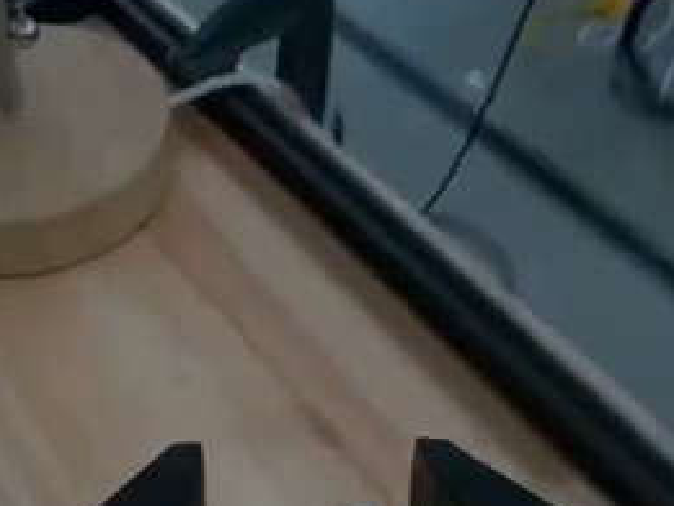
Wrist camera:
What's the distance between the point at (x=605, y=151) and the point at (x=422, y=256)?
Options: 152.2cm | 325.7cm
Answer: 152.2cm
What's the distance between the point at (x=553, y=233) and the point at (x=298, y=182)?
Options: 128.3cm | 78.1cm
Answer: 128.3cm
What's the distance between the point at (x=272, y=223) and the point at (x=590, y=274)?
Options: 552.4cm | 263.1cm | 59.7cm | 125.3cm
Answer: 125.3cm
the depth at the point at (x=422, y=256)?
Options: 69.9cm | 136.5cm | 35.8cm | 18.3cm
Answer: 35.8cm
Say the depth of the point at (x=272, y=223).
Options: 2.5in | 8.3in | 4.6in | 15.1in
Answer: 15.1in
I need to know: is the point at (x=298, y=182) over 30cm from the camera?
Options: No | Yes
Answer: Yes
